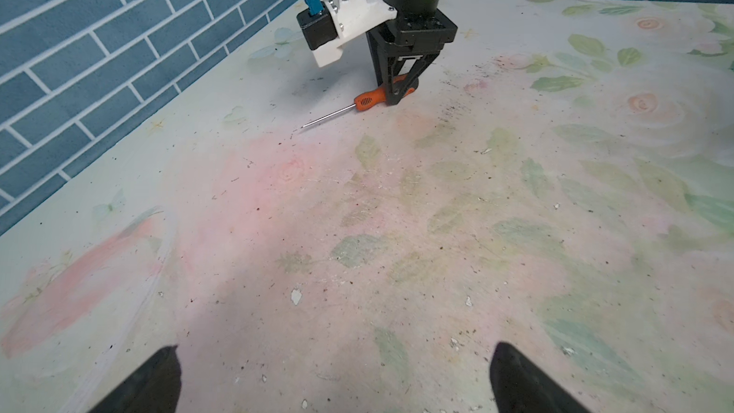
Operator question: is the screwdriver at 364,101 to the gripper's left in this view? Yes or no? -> no
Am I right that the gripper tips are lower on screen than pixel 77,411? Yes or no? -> no
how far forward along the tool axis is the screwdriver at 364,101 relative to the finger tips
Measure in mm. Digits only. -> 321
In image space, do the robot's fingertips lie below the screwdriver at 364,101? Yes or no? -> yes
